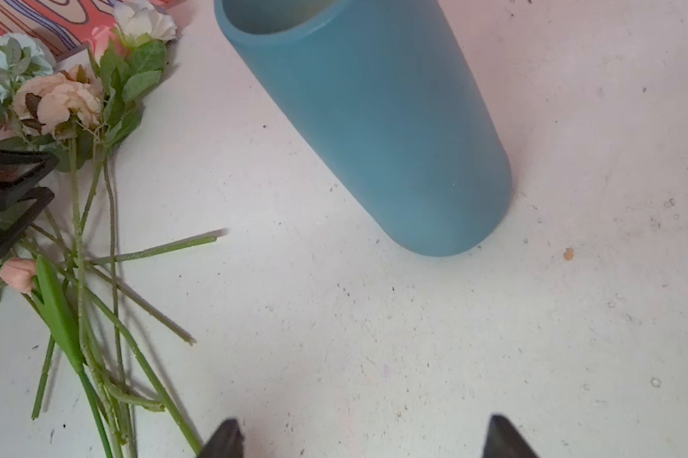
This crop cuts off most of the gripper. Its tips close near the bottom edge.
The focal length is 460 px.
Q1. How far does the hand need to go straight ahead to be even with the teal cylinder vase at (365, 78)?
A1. 10.4 centimeters in the pointing direction.

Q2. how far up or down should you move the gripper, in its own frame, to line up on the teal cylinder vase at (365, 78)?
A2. Move the gripper 4.5 centimeters up.

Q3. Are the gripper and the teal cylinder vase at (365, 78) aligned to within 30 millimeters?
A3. no

